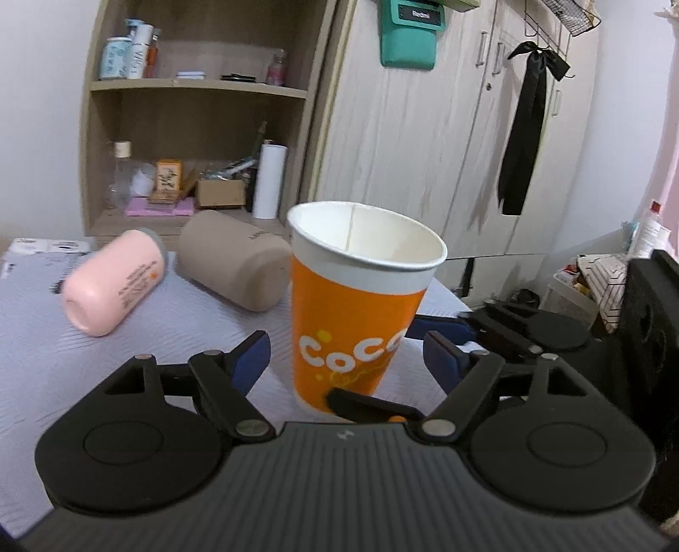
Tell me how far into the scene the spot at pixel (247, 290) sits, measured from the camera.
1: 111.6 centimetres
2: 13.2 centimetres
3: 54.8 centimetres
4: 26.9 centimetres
4
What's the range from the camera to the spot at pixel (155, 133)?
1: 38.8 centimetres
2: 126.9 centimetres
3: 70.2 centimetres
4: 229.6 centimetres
3
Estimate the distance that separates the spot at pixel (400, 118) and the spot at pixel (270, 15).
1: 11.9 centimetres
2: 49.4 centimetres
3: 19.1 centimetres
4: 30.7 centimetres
2
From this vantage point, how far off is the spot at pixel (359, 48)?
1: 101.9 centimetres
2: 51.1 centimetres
2
